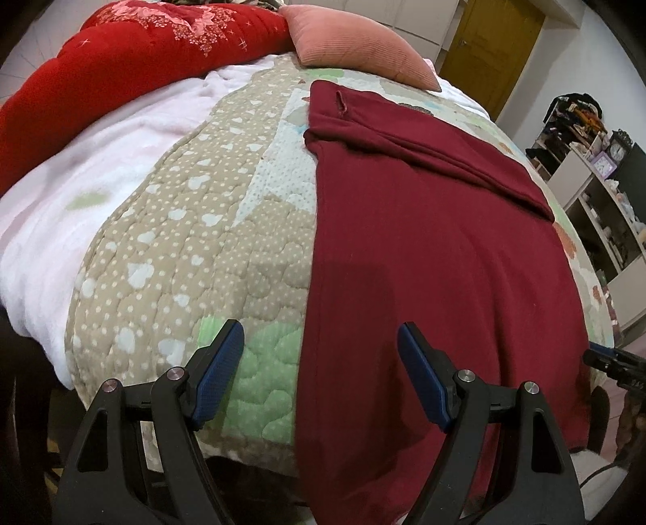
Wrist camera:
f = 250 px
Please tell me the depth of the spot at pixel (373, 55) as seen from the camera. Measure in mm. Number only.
427

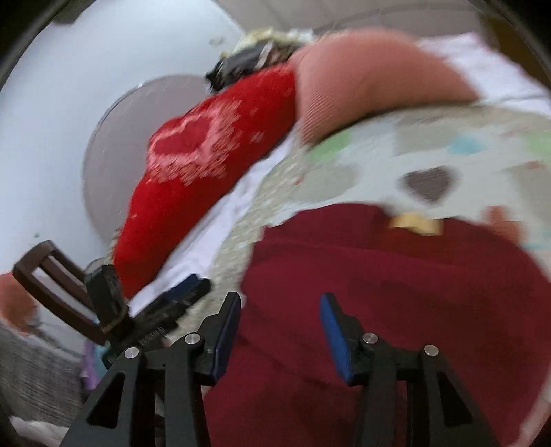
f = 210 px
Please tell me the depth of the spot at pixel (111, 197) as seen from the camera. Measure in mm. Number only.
1020

